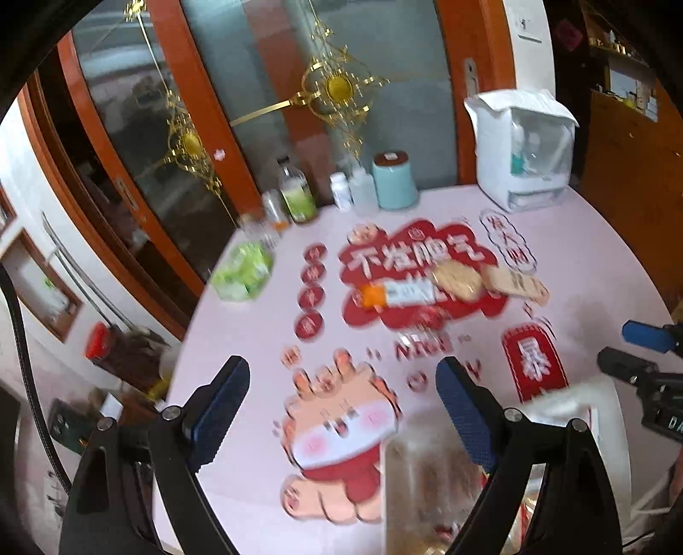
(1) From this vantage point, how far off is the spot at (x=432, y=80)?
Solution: Around 47 centimetres.
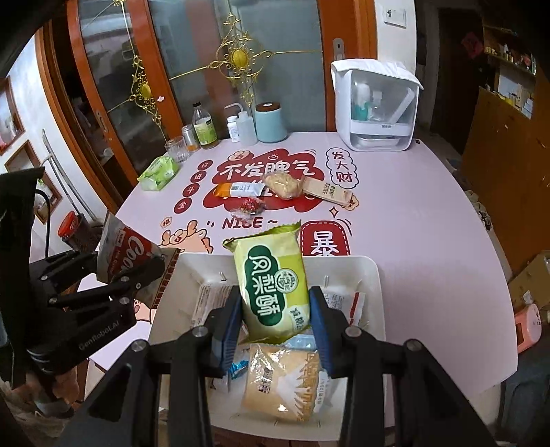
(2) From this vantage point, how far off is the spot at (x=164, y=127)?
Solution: Around 77 centimetres.
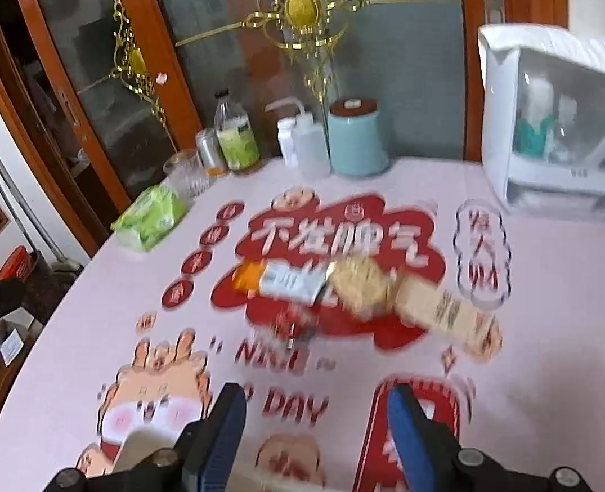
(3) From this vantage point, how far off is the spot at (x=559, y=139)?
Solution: Around 39 centimetres.
